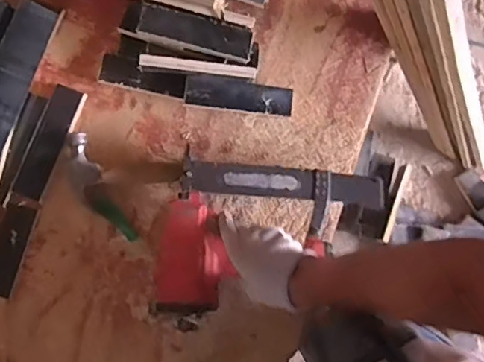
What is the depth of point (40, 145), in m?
0.776
